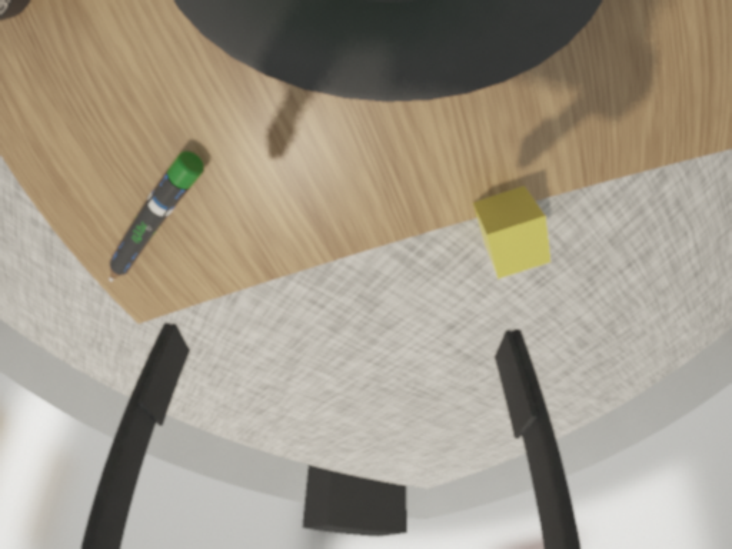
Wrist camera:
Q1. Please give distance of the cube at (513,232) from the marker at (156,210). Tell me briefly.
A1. Looks like 16.6 centimeters.

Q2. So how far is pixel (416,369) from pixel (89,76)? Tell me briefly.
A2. Estimated: 27.8 centimeters.

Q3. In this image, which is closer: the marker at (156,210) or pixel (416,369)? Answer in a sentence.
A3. The marker at (156,210) is closer to the camera.

